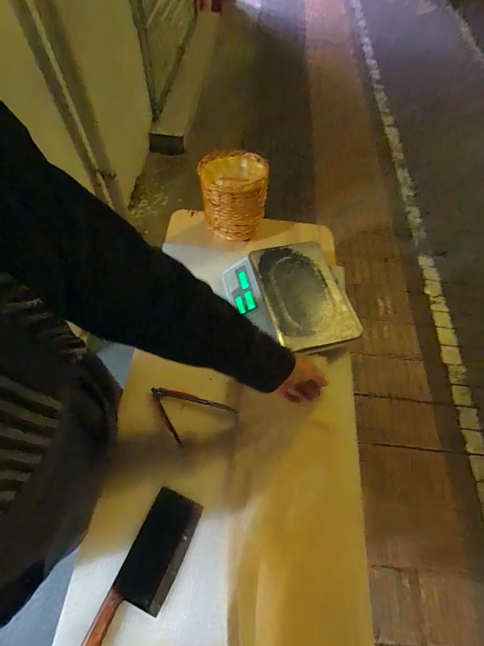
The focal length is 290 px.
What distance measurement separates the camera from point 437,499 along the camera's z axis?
1.42m

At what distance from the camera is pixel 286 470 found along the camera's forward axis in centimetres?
67.1

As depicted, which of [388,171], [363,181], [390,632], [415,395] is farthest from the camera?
[415,395]

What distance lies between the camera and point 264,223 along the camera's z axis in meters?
1.08

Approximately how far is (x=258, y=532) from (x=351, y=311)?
57.1cm

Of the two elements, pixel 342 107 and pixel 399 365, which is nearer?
pixel 342 107

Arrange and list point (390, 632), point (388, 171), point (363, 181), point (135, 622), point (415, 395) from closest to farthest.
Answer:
point (135, 622) → point (388, 171) → point (363, 181) → point (390, 632) → point (415, 395)

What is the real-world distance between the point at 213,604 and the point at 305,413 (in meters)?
0.41

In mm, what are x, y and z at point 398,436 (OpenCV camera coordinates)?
(829, 599, 1556)

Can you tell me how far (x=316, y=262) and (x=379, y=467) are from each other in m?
1.30

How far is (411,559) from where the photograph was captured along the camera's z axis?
1.31 m

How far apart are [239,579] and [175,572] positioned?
13.1 centimetres

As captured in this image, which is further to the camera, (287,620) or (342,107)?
(342,107)

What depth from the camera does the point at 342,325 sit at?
771 millimetres

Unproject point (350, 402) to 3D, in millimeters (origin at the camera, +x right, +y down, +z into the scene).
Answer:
(307, 225, 828)

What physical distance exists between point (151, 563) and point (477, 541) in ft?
4.69

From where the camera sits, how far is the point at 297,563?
62.4cm

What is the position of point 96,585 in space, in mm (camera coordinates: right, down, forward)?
(-292, 527, 590)

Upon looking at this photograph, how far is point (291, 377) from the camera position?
1.977 ft

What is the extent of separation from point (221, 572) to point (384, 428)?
1.27m

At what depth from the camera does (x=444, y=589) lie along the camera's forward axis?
1.27 meters

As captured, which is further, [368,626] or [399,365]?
[399,365]

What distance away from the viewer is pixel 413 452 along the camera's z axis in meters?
1.53
